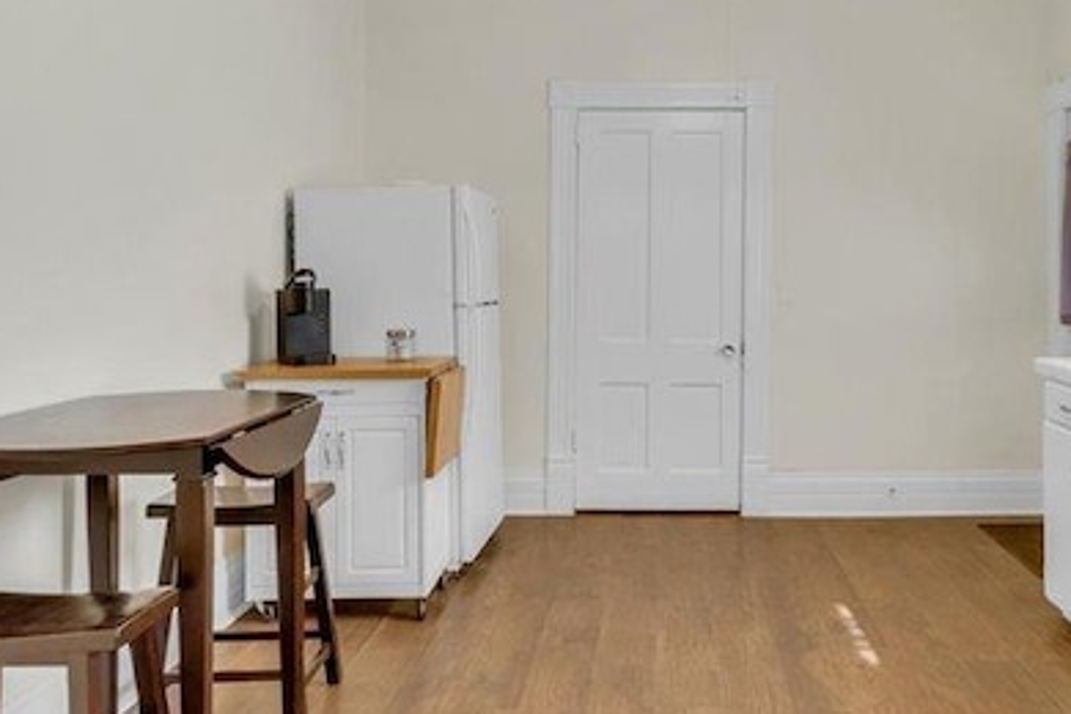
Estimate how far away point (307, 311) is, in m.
3.736
